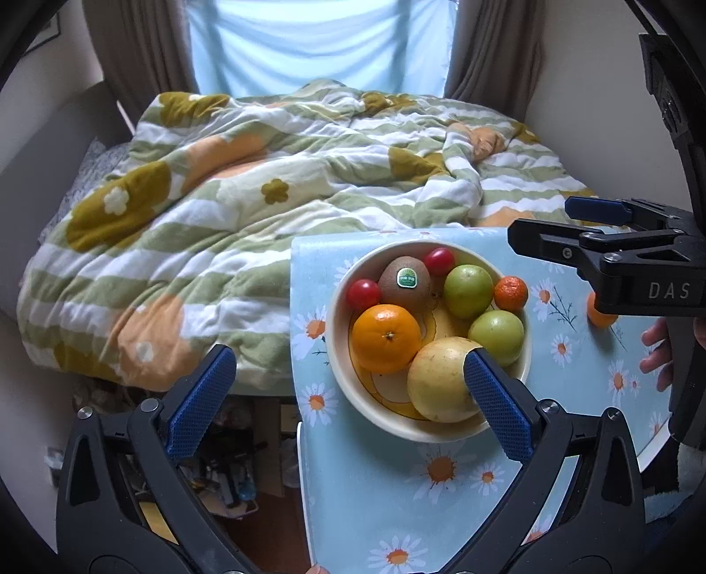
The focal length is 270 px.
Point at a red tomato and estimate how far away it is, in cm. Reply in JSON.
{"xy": [364, 293], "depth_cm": 23.9}
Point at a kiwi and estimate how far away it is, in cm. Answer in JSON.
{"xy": [405, 281], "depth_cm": 24.3}
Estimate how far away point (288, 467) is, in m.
0.563
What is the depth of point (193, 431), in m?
0.068
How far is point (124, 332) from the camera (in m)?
0.422
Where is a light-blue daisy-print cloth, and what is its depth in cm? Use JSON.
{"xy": [445, 487], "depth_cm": 17.3}
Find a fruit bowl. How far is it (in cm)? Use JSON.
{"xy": [381, 397], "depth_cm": 21.8}
